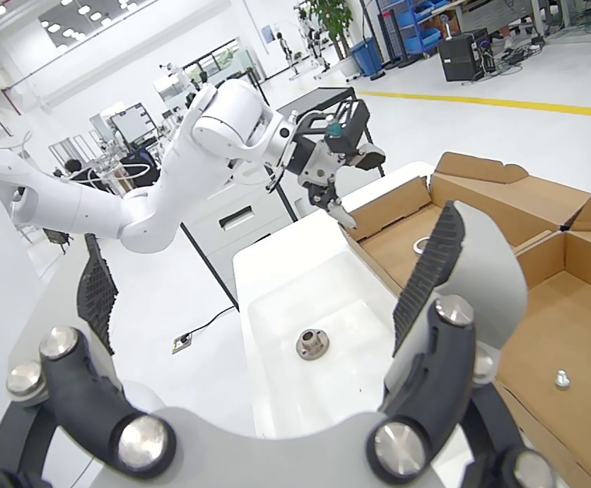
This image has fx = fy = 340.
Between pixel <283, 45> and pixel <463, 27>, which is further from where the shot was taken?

Pixel <283, 45>

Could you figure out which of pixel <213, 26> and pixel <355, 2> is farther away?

Pixel <213, 26>

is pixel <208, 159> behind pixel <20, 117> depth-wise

Nope

